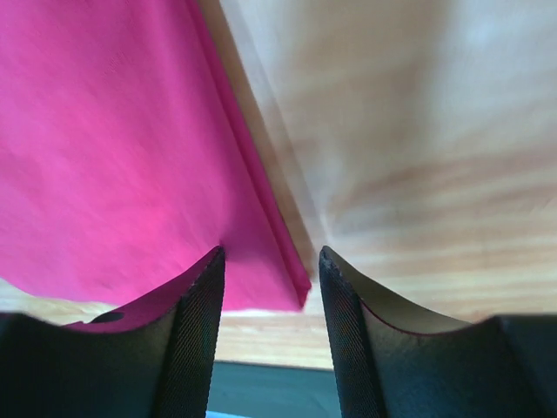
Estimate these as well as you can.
The lateral shift required before the jaws line up with the pink cloth seen at (132, 171) is 6 centimetres left.
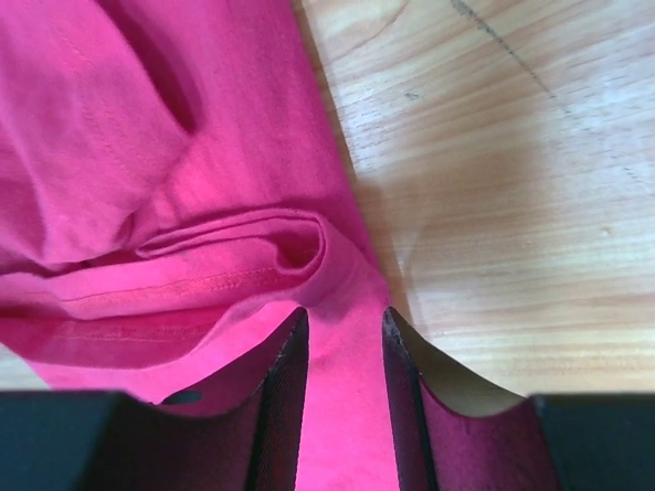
The lateral shift required before the jaws line up with the pink cloth seen at (180, 210) is 6 centimetres left.
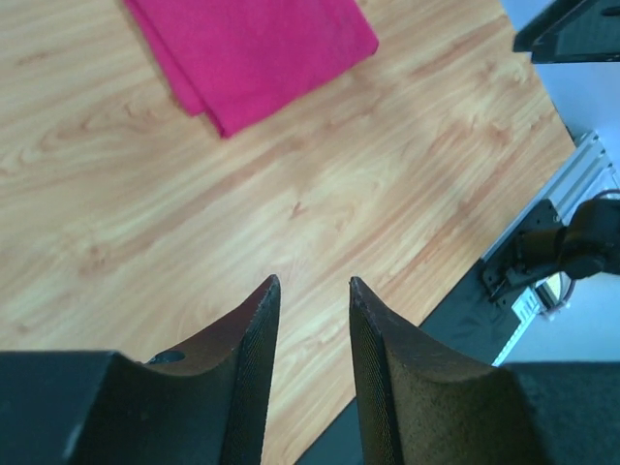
The lateral shift required before the jaws line up with the pink cloth seen at (235, 58) is 8 centimetres left.
